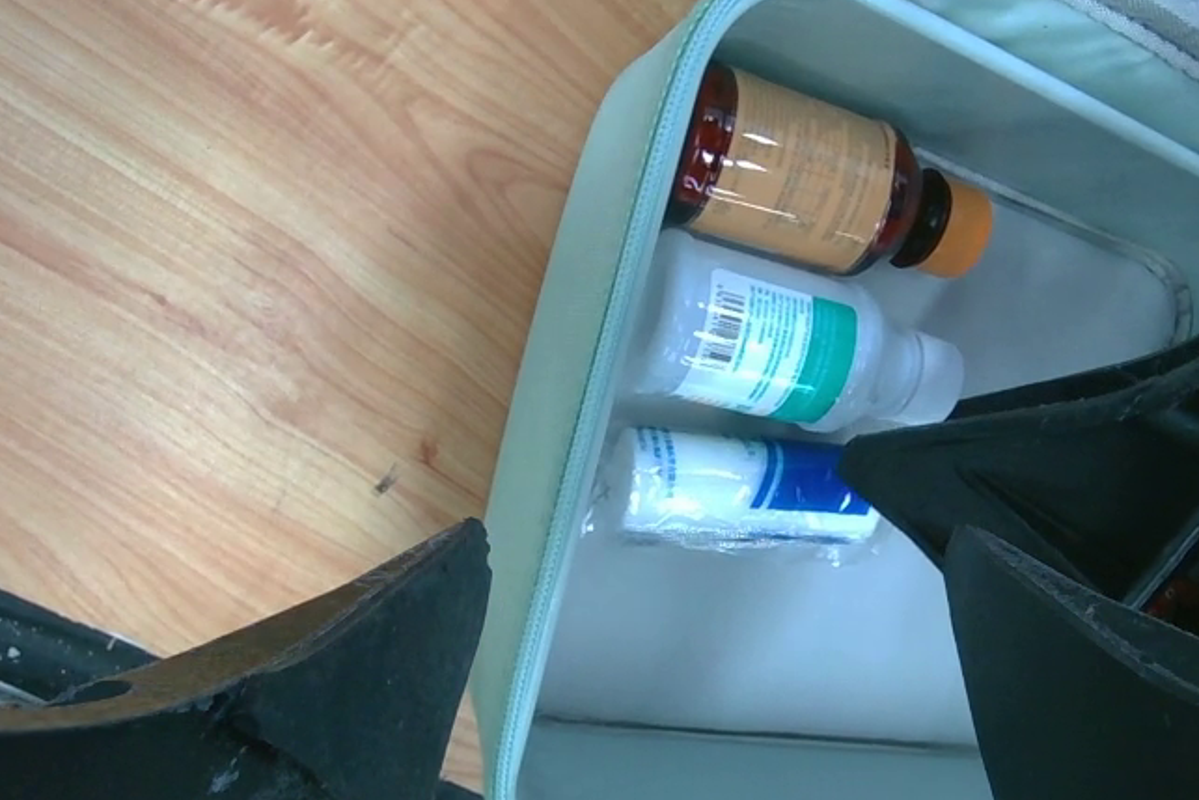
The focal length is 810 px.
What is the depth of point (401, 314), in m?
0.23
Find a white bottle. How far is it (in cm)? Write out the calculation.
Position in the image: (776, 347)
Opposite edges: (786, 421), (818, 277)
Size in pixels = √((818 − 786)² + (421 − 277)²) = 148 px
Actual size ≈ 4.1 cm
Depth = focal length × actual size / size in pixels = 810 × 4.1 / 148 = 22.4 cm
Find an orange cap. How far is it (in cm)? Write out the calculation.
Position in the image: (968, 226)
Opposite edges: (944, 276), (973, 189)
Size in pixels = √((973 − 944)² + (276 − 189)²) = 92 px
Actual size ≈ 2.6 cm
Depth = focal length × actual size / size in pixels = 810 × 2.6 / 92 = 22.9 cm
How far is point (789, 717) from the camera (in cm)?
29.0
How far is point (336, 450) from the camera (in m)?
0.23
